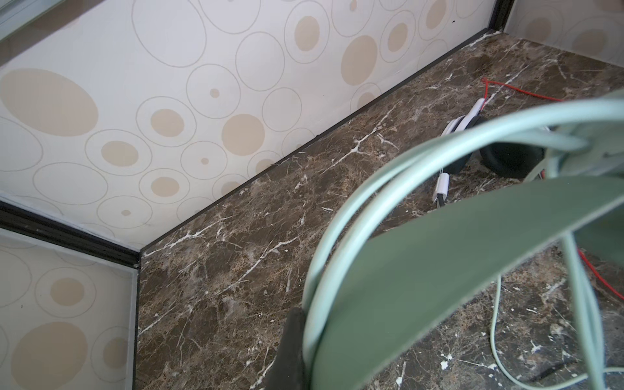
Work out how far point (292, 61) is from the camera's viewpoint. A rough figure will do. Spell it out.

nineteen inches

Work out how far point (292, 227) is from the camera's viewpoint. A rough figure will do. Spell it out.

nineteen inches

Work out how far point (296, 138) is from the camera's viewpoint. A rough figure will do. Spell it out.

twenty-four inches

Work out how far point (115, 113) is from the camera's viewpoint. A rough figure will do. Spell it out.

sixteen inches

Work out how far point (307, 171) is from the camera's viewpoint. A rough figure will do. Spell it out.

twenty-one inches

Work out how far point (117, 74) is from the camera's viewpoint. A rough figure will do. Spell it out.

fourteen inches

